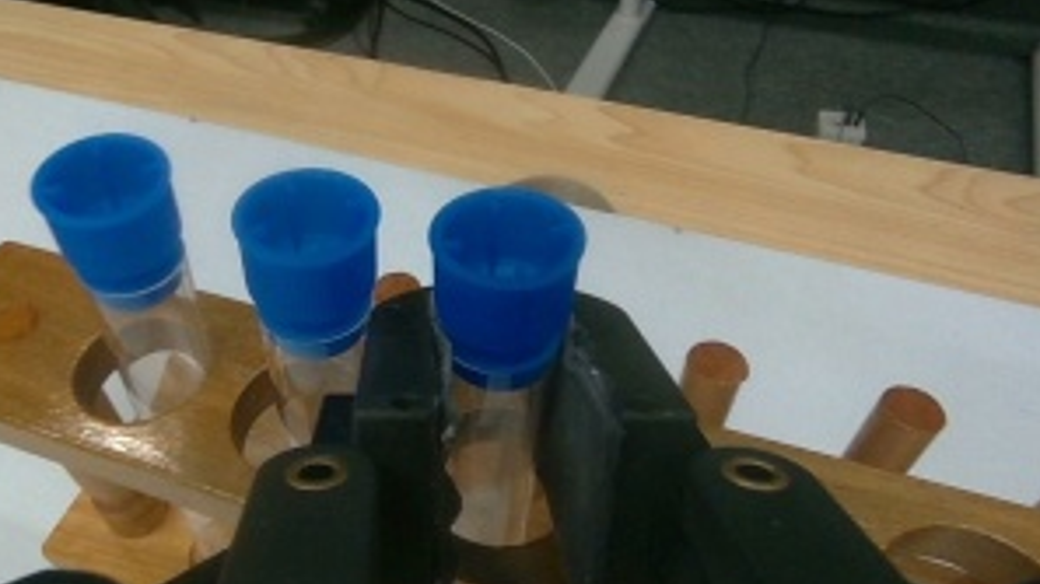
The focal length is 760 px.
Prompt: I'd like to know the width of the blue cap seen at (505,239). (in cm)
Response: 1.4 centimetres

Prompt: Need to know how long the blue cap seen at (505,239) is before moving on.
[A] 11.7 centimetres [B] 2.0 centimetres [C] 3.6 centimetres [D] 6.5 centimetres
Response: B

